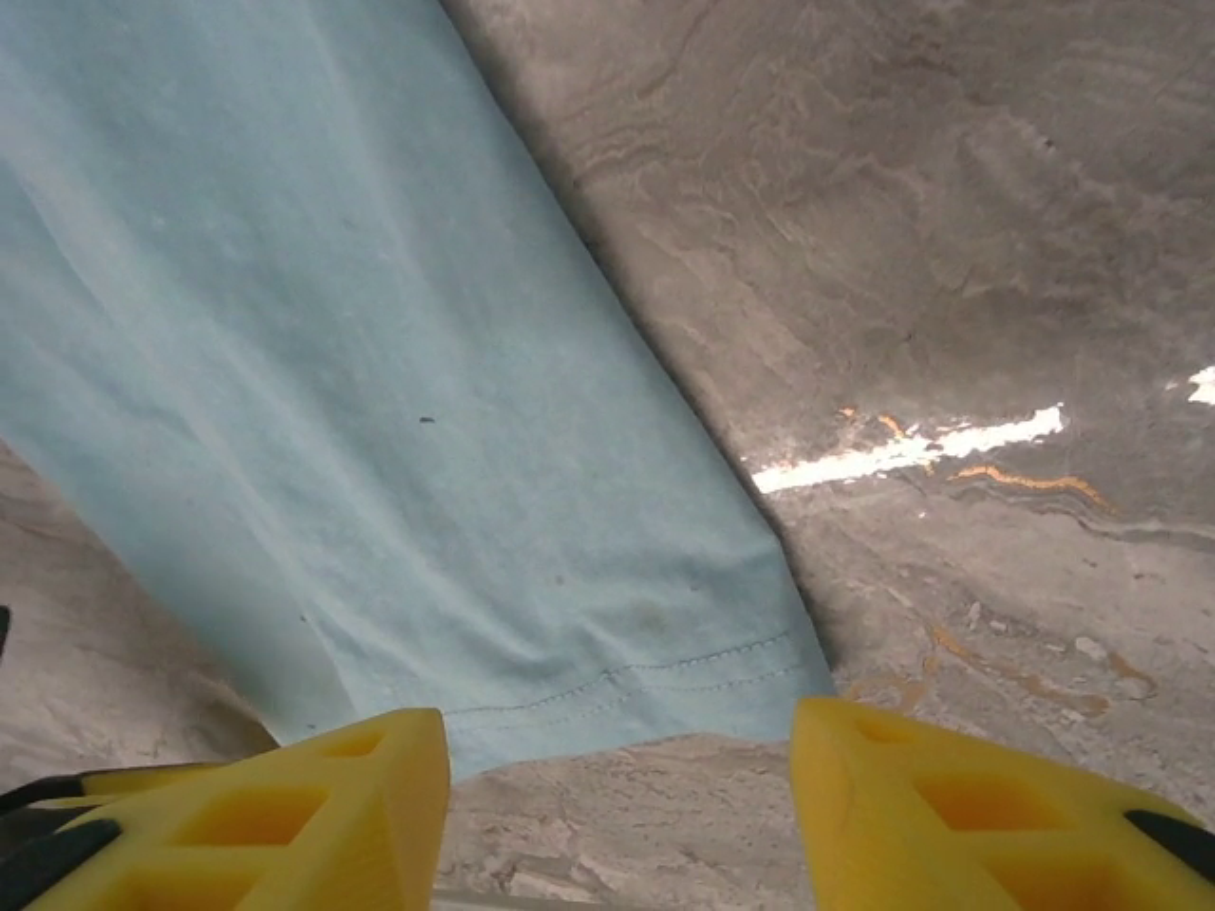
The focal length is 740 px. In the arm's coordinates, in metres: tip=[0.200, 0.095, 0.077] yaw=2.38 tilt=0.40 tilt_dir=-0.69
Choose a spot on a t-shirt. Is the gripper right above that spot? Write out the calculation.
T-shirt: pixel (380, 380)
Where the gripper would land: (746, 490)
Gap right in the image: about -0.086 m
Gap up in the image: about 0.013 m
Image right, in the arm's axes = (cos(yaw), sin(yaw)) = (cos(2.38), sin(2.38)) = (-0.724, 0.690)
Image up, in the arm's axes = (-sin(yaw), cos(yaw)) = (-0.690, -0.724)
Move = gap right * image right + gap up * image up = -0.086 * (-0.724, 0.690) + 0.013 * (-0.690, -0.724) = (0.053, -0.069) m
Target = tip + move = (0.200, 0.095) + (0.053, -0.069) = (0.253, 0.026) m
Distance to move = sqrt(0.053^2 + (-0.069)^2) = 0.087 m
Lined up (within 0.02 m)? 0.087 >= 0.02, so no
